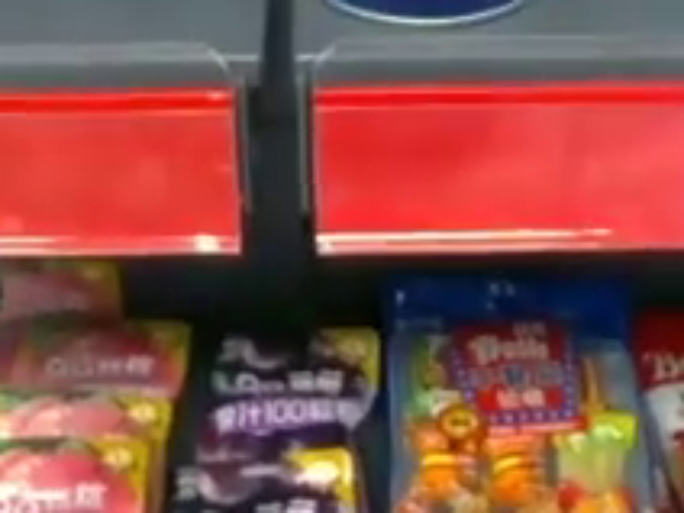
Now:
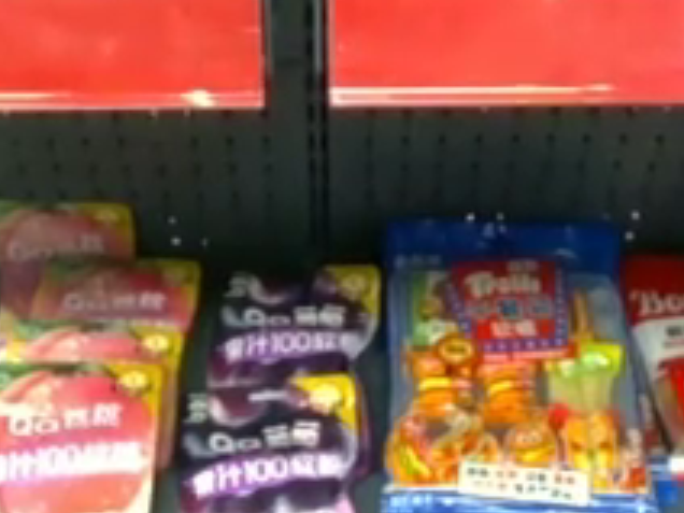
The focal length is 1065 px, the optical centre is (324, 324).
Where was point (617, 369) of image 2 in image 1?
[630, 442]
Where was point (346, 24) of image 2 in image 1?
[332, 160]
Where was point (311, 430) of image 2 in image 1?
[307, 510]
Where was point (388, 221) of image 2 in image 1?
[388, 279]
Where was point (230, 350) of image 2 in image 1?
[222, 419]
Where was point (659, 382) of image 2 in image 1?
[675, 454]
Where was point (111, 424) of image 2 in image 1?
[94, 506]
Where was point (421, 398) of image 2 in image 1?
[423, 475]
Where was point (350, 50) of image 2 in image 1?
[337, 187]
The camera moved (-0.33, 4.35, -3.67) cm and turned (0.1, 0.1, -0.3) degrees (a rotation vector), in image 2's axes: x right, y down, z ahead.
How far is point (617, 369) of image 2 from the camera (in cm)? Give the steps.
In image 1: (630, 442)
Lens distortion: small
With the camera's turn undone = (630, 442) rotated by (-0.1, -0.1, 0.3) degrees = (627, 445)
Shift in y = 445 − 369 = 76 px
Pixels from centre = 445 − 324 = 121 px
Depth = (focal length × move down − pixels from centre × move ahead) ÷ shift = (1065 × 4.35 − 121 × (-3.67)) ÷ 76 = (4632.75 − (-444.07)) ÷ 76 = 5076.82 ÷ 76 = 66.8 cm
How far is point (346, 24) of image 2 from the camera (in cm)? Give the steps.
In image 1: (332, 160)
Lens distortion: small
With the camera's turn undone = (332, 160) rotated by (-0.1, -0.1, 0.3) degrees = (331, 162)
Shift in y = 162 − 24 = 138 px
Pixels from centre = 162 − 324 = -162 px
Depth = (focal length × move down − pixels from centre × move ahead) ÷ shift = (1065 × 4.35 − (-162) × (-3.67)) ÷ 138 = (4632.75 − 594.54) ÷ 138 = 4038.21 ÷ 138 = 29.3 cm
